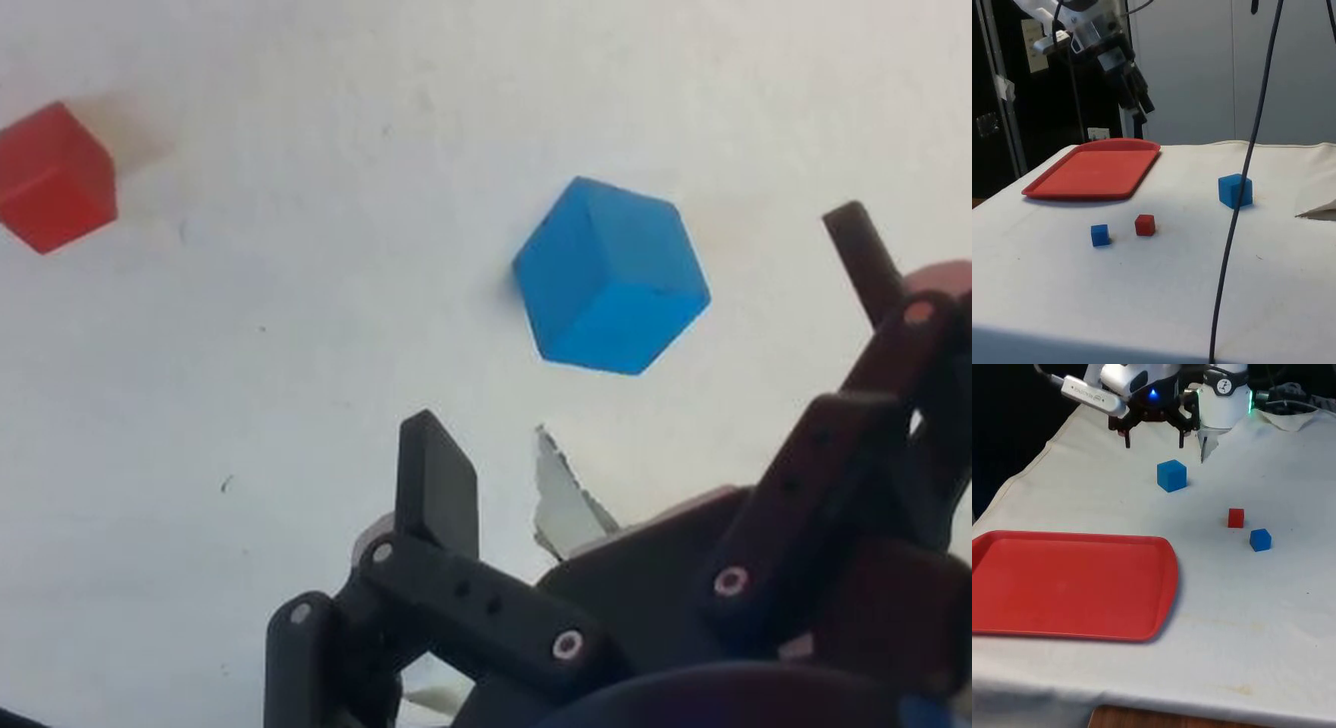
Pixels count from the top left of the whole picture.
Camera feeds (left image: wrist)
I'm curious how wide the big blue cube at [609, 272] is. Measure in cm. 7.8 cm
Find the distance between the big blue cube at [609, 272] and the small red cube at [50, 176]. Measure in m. 0.189 m
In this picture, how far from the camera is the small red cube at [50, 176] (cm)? 36.8 cm
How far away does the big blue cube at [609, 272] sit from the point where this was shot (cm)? 43.3 cm
